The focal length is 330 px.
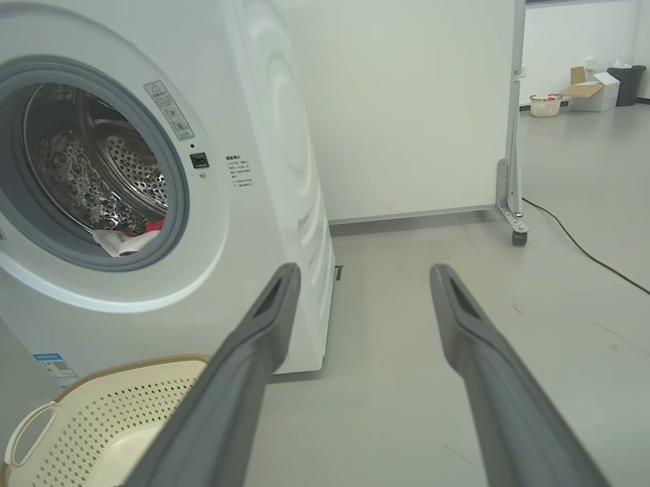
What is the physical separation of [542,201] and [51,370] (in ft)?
5.042

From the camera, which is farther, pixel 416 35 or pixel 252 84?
pixel 416 35

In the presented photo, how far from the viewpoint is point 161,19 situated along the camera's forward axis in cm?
40.5

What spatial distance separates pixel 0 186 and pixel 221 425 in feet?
2.252

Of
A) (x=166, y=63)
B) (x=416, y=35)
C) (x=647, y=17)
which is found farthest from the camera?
(x=647, y=17)

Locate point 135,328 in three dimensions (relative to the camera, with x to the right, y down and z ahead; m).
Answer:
(-0.347, 0.155, 0.613)

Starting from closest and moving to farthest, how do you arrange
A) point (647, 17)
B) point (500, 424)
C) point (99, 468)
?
1. point (500, 424)
2. point (99, 468)
3. point (647, 17)

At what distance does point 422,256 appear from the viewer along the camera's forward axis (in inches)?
39.99

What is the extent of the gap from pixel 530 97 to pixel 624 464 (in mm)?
3112

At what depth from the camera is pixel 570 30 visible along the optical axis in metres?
2.704

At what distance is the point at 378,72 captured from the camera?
3.140 feet

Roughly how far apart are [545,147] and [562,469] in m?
2.266

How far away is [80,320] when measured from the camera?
2.010 ft

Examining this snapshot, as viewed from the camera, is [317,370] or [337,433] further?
[317,370]

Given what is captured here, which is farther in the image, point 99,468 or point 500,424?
point 99,468

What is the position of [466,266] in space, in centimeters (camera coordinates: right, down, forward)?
(40.0, 6.4, 92.5)

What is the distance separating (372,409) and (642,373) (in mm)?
502

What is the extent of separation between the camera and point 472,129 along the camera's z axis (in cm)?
99.4

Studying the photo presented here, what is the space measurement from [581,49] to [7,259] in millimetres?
3882

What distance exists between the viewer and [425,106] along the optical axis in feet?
3.221

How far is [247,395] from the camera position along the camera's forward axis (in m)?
0.067

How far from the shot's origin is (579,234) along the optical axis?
969mm

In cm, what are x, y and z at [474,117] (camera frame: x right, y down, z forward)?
(43.7, -37.5, 97.9)
